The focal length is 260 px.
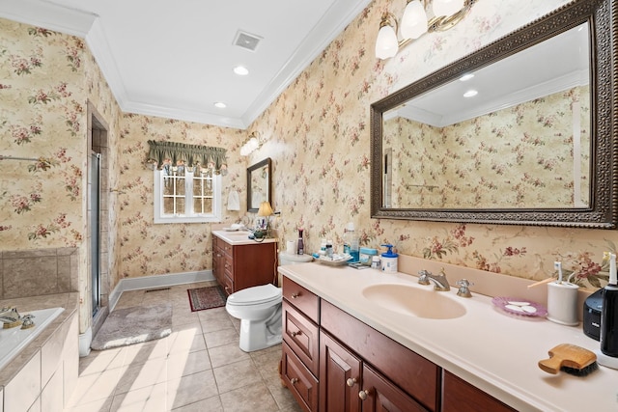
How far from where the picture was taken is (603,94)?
2.70 feet

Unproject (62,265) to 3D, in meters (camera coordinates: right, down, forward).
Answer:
(-1.89, 0.46, 2.03)

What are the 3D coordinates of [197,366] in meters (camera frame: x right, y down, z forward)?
(-0.85, 1.22, 2.02)

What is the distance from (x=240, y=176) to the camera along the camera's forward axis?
449cm

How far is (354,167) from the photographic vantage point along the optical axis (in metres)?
1.86

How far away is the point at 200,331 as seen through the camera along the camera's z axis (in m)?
2.56

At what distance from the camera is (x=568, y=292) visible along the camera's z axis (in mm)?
823

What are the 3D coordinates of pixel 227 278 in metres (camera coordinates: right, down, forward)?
(-0.98, 0.87, 3.18)

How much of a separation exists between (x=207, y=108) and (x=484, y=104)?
149 inches

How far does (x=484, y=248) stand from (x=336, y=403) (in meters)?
0.92

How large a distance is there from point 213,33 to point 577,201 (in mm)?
2632

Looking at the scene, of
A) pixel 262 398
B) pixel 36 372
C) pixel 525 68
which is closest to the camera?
pixel 525 68

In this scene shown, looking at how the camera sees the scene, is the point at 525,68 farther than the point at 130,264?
No

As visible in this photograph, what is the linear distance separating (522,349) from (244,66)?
9.94 feet

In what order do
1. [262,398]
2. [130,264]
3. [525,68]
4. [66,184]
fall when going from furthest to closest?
[130,264] > [66,184] > [262,398] > [525,68]

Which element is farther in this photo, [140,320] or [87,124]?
[140,320]

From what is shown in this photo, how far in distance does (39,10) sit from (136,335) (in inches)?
107

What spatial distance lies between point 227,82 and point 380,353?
322 cm

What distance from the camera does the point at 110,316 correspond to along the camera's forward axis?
2.84m

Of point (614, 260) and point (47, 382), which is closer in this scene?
point (614, 260)

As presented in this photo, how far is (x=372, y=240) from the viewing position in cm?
172

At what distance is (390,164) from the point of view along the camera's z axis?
1579mm

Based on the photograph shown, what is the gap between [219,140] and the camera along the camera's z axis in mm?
4340
